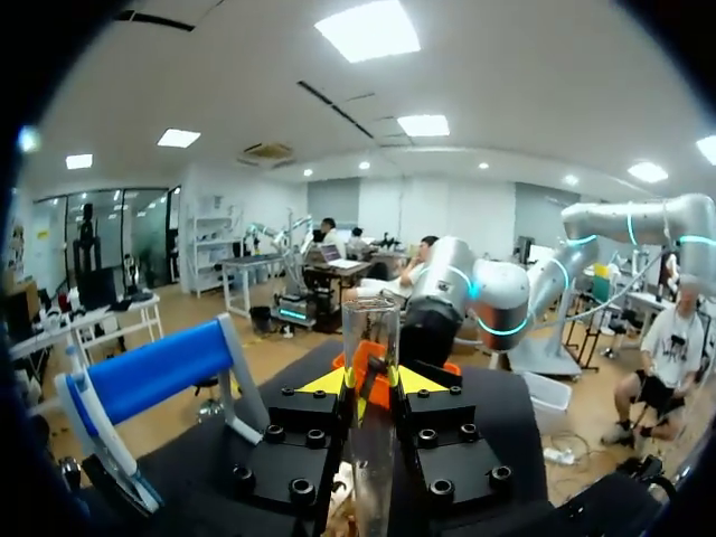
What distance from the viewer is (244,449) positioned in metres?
0.323

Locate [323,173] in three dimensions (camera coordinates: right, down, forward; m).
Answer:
(-1.102, -2.556, 5.249)

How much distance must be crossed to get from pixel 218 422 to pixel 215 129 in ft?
11.555

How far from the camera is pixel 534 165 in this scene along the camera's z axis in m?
2.978

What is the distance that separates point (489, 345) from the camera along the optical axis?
0.409 metres

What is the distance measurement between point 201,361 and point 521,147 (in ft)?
13.427

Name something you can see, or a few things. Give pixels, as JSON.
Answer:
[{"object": "tube", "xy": [369, 358]}]

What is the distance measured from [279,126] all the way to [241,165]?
2.104 metres

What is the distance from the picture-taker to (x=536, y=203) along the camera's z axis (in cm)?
410.0

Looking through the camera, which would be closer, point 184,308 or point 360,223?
point 184,308

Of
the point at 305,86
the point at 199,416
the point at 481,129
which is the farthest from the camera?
the point at 481,129

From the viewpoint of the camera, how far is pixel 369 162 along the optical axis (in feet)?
14.228

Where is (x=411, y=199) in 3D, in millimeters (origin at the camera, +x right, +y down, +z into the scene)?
(932, -1812, 5090)

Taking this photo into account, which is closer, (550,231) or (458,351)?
(458,351)

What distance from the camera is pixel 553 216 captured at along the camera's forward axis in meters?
3.984

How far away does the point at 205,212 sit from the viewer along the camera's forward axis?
11.917ft

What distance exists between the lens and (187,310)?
9.329 ft

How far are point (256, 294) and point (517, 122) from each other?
4839mm
